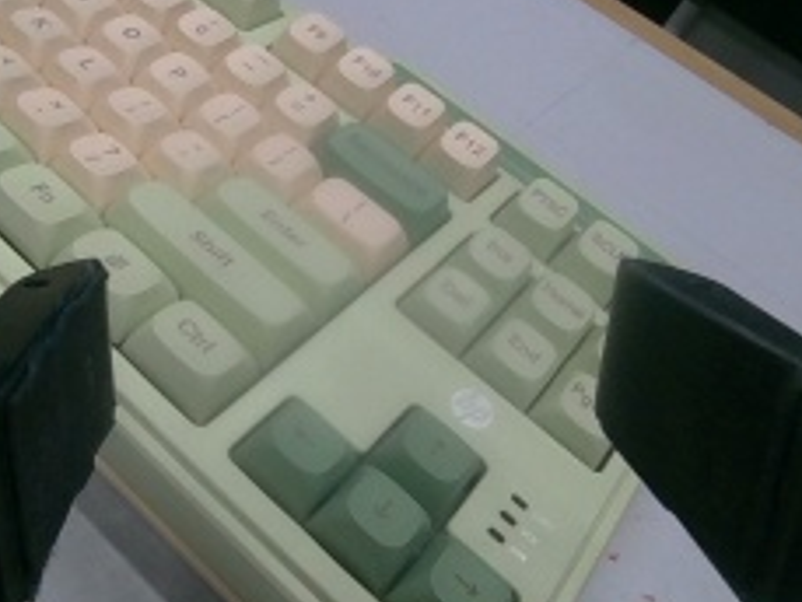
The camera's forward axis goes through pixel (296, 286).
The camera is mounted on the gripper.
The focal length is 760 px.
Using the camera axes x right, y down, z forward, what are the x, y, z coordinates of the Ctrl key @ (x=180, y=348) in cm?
[-2.2, 1.2, 14.7]
